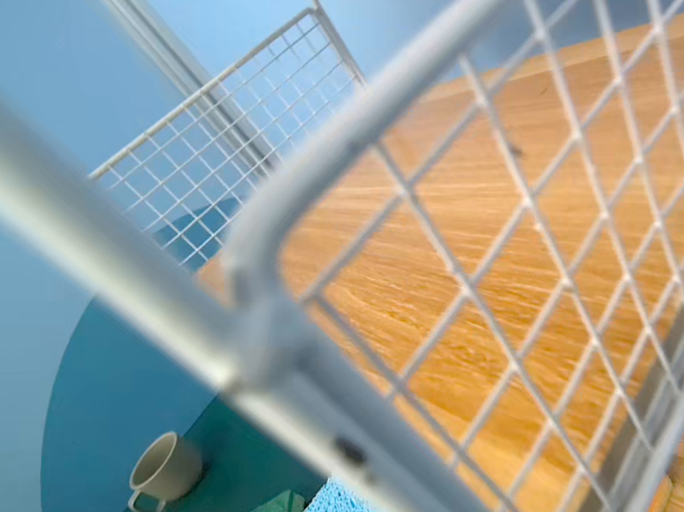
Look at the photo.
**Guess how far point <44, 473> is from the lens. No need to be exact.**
about 75 cm

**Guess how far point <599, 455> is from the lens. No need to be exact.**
about 7 cm

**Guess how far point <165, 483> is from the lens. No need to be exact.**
about 63 cm

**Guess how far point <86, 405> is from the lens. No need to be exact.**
about 77 cm

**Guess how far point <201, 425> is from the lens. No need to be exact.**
about 76 cm

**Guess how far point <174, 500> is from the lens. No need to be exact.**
about 66 cm

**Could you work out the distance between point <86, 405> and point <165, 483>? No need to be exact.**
about 20 cm

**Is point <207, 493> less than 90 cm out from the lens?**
yes

